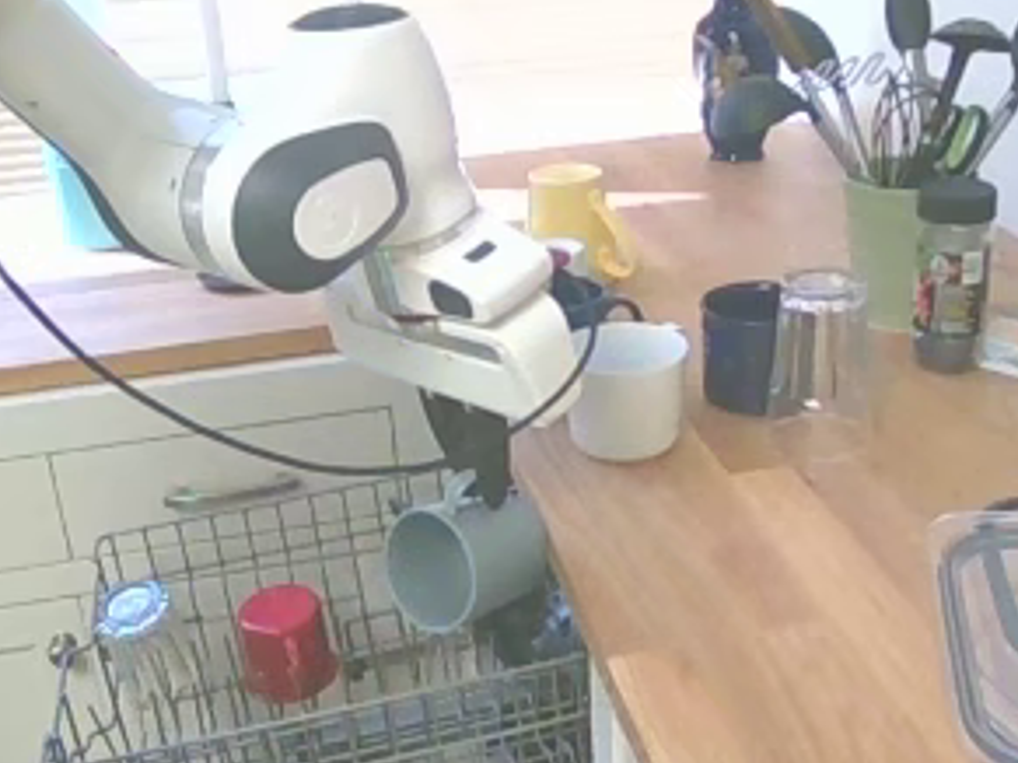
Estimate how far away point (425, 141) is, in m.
0.78
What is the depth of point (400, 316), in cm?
85.0
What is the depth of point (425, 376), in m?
0.89
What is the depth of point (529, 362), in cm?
80.7
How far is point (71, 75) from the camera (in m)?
0.73
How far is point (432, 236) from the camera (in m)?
0.81
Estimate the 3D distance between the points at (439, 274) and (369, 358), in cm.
14.9
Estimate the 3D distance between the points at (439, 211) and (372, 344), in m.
0.14
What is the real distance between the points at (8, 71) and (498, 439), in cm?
38.4
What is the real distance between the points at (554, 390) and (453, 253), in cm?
10.2
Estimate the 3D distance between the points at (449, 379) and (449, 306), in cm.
8.3
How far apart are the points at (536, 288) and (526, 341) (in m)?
0.04
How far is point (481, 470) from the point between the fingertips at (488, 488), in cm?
3.2
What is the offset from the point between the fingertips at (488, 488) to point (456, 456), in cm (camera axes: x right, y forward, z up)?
-2.1, -1.6, 2.3
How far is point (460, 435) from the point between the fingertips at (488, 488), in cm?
4.8
